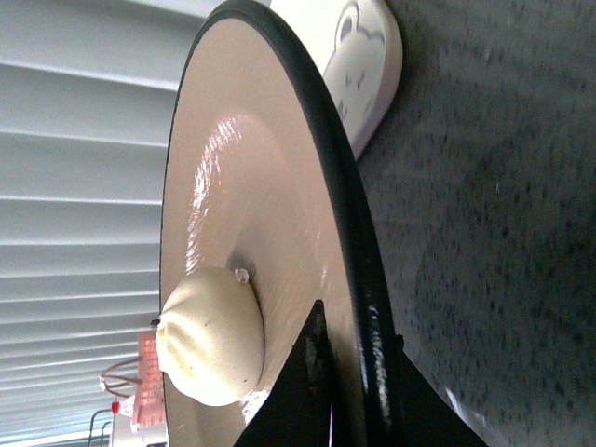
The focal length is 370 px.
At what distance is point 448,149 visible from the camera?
0.505 feet

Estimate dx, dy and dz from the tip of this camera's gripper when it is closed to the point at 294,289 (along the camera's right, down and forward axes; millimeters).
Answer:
(-9, -2, 26)

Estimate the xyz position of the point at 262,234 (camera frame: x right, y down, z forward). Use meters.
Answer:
(-0.015, 0.003, 0.154)

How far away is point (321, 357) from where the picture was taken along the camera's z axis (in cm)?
7.5

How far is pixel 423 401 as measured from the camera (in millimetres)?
64

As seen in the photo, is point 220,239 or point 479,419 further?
point 220,239

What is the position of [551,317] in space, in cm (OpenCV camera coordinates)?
(7.5, 2.6, 10.9)

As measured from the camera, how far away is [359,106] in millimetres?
215

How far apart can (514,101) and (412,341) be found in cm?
10.8

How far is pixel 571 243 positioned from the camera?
10.4 cm

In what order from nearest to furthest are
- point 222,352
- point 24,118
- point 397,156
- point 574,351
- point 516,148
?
point 574,351
point 516,148
point 222,352
point 397,156
point 24,118

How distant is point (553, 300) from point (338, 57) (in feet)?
0.673

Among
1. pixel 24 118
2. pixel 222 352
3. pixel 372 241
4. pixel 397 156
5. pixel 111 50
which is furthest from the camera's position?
pixel 24 118

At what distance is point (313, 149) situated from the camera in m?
0.076

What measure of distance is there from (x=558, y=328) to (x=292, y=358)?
83 mm

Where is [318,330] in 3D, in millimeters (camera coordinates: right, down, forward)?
(4, 23, 83)

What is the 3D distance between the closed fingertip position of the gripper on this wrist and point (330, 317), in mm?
21

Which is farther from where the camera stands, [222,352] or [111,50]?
[111,50]

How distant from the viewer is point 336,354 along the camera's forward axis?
0.240 ft

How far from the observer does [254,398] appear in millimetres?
162

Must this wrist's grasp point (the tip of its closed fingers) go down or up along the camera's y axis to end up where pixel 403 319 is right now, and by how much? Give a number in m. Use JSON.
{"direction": "down", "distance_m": 0.021}

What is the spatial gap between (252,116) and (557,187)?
0.334 feet

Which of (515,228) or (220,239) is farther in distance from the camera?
(220,239)

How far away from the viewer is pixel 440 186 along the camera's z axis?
6.21 inches

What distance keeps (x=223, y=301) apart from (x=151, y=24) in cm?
42.2

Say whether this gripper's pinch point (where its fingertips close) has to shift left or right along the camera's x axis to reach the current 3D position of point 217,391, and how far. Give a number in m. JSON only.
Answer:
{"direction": "left", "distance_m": 0.040}

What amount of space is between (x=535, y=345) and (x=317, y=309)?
7.4 centimetres
